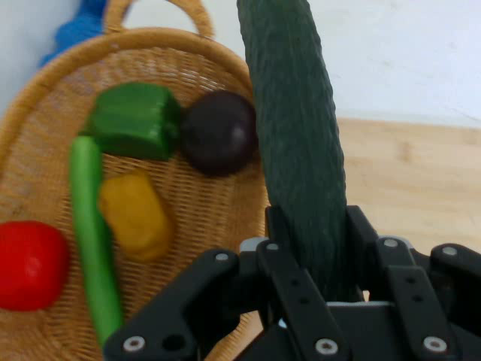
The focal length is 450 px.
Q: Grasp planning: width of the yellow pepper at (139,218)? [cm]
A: 5.1 centimetres.
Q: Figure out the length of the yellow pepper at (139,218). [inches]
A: 3.3 inches.
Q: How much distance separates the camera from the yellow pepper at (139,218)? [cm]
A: 39.7 centimetres.
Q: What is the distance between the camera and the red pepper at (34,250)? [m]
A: 0.380 metres.
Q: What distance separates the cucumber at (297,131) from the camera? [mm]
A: 185 millimetres.
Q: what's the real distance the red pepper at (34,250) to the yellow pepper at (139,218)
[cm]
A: 8.8 centimetres.
